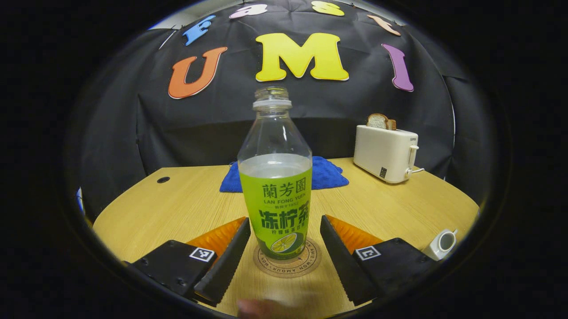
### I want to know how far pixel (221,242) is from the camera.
~9.0 cm.

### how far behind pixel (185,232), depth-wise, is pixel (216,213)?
~6.2 cm.

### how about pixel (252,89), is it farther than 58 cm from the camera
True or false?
False.

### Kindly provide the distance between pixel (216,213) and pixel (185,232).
~7.7 cm.

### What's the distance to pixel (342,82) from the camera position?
~40.0 cm.

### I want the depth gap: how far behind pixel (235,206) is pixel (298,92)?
~16.2 cm.

